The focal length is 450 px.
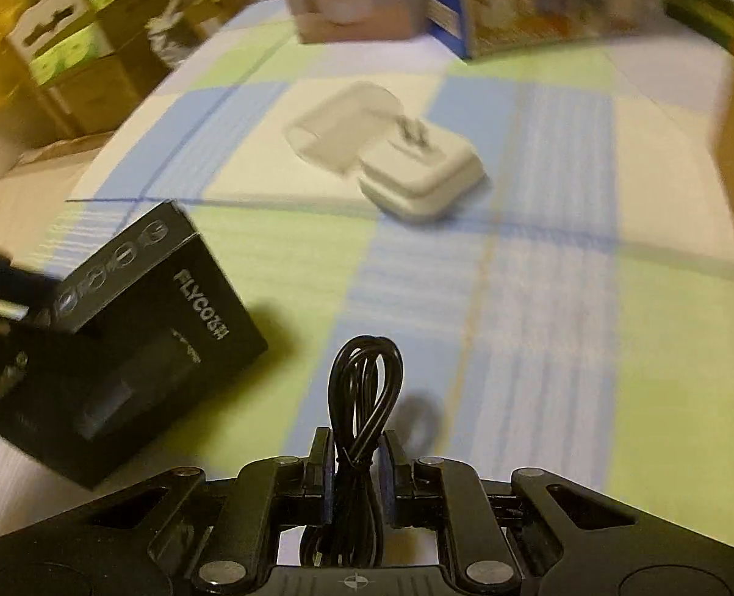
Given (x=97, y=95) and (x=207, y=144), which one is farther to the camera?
(x=97, y=95)

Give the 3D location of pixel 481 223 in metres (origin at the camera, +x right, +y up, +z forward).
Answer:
(0.065, 0.043, 0.252)

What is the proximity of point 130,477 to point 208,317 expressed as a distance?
0.100 meters

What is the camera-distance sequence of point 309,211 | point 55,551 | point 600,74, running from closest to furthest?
point 55,551 < point 309,211 < point 600,74

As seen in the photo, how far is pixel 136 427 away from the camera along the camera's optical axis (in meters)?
0.189

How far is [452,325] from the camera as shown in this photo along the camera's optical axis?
0.714ft

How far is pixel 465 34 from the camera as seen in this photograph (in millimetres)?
343

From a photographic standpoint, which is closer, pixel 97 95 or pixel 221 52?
pixel 221 52

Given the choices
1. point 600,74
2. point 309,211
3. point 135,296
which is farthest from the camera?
point 600,74

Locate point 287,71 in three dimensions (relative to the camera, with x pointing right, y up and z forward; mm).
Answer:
(-77, 228, 414)

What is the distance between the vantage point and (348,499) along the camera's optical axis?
0.114 m

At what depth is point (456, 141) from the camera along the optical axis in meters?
0.253

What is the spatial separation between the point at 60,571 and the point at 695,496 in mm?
213

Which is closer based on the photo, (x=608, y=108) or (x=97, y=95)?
(x=608, y=108)

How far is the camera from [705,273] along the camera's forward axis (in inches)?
7.99

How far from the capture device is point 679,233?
22.1 centimetres

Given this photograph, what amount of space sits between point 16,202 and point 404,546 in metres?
1.421

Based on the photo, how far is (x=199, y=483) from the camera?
0.083 metres

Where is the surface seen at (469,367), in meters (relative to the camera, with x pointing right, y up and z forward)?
(0.047, -0.031, 0.203)

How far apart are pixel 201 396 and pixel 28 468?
14.1cm

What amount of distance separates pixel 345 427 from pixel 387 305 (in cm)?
10.4

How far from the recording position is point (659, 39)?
35.5 centimetres

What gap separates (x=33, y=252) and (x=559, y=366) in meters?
0.436
